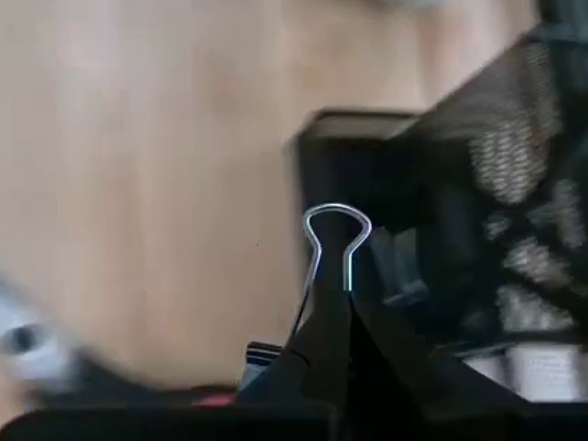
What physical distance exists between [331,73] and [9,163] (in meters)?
0.15

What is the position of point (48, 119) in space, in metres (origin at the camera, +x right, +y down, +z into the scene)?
(-0.098, -0.040, 0.185)

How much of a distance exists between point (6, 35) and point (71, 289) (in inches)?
4.19

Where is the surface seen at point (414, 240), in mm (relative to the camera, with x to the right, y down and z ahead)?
(57, 10, 213)

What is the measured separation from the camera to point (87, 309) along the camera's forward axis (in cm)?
17.5

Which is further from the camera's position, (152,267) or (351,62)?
(351,62)

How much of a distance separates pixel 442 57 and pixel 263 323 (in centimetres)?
17.8

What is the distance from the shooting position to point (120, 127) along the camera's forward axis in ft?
0.63

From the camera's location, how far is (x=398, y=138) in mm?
219

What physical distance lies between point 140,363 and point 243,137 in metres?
0.10

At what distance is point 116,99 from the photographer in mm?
195

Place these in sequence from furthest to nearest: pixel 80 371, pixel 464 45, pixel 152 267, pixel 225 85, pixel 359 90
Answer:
pixel 464 45, pixel 359 90, pixel 225 85, pixel 152 267, pixel 80 371

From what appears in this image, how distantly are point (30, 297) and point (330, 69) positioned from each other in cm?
16.7

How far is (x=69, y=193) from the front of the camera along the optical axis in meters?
0.18

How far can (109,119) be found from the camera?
193 millimetres

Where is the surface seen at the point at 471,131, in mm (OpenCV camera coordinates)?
(72, -36, 181)

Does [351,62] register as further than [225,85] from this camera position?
Yes

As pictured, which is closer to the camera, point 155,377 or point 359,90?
point 155,377

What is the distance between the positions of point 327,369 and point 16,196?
159 millimetres

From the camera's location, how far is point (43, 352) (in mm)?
164

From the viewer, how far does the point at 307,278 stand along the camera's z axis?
0.665 ft

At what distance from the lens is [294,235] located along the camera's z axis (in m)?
0.20

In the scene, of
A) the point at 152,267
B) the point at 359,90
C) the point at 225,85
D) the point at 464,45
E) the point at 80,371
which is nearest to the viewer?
the point at 80,371
